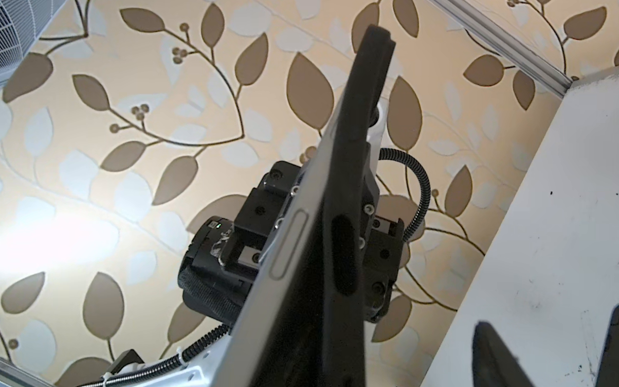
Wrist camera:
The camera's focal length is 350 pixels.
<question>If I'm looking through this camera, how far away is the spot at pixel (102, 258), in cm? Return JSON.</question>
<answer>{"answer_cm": 79.2}</answer>
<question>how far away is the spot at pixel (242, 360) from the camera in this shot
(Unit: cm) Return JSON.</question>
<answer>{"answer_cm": 7.8}</answer>
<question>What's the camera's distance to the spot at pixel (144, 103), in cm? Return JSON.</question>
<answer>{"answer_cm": 76.6}</answer>
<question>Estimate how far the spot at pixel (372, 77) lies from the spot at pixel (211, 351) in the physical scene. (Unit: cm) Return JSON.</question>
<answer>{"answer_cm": 30.6}</answer>
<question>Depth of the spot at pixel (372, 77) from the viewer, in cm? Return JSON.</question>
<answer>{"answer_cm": 11.4}</answer>
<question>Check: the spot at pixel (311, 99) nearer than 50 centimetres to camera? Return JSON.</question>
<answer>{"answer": false}</answer>
